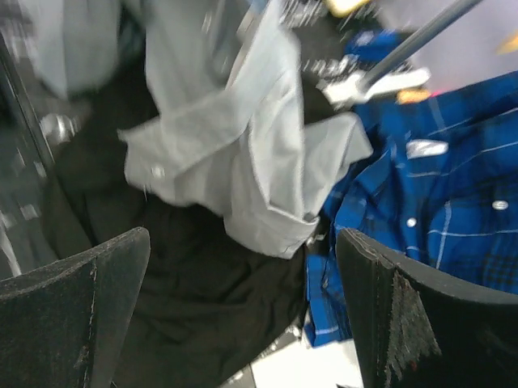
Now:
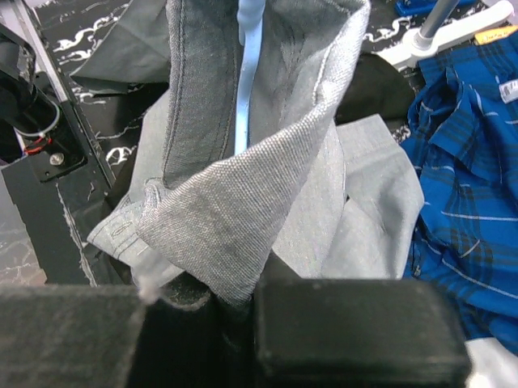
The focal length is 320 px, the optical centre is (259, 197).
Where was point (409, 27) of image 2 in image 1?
[352, 71]
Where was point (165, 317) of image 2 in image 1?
on the gripper
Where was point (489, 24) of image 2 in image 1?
[411, 86]
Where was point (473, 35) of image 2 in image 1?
[399, 92]
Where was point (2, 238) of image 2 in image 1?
out of view
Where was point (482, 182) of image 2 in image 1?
[382, 216]
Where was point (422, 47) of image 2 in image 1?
[362, 92]
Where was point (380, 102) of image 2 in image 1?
hidden
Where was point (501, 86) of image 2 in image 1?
[408, 144]
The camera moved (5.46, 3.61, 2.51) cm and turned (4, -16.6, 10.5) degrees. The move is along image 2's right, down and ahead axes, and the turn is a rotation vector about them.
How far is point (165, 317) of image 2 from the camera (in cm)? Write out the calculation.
Match in image 1: it moves with the camera, so can't triangulate
Depth ≈ 3.3 cm
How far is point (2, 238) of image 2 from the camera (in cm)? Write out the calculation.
Match in image 1: out of view, so can't triangulate
Depth ≈ 41.6 cm
